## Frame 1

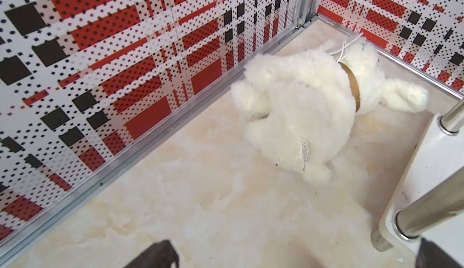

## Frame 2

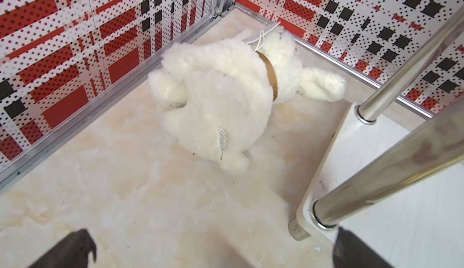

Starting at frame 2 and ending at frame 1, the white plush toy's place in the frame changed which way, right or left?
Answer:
Right
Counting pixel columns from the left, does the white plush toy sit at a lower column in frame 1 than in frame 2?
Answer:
No
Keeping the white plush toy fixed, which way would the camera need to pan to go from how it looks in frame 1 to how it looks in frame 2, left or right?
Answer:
Right
